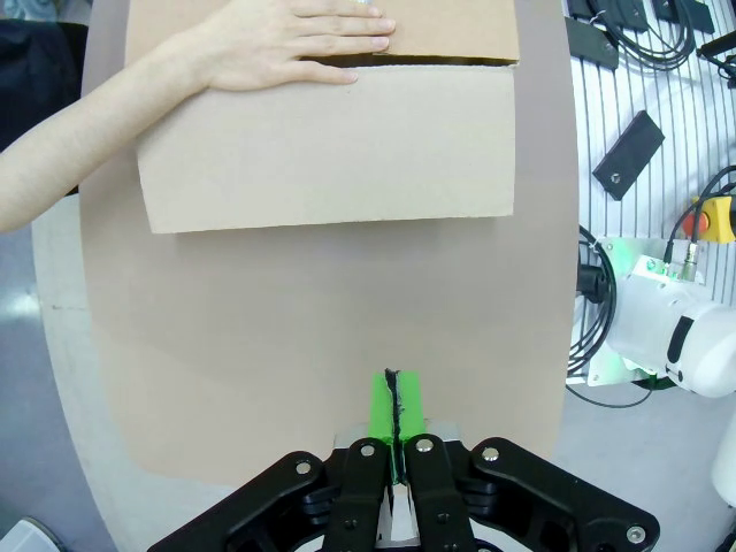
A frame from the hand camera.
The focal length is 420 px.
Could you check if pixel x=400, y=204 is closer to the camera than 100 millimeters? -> no
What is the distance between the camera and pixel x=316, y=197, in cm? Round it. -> 32 centimeters
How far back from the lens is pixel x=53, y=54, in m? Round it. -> 0.41 meters
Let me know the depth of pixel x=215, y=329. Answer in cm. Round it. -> 45 centimeters
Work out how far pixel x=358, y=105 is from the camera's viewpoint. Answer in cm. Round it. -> 31 centimeters
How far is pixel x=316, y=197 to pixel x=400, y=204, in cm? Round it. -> 7 centimeters
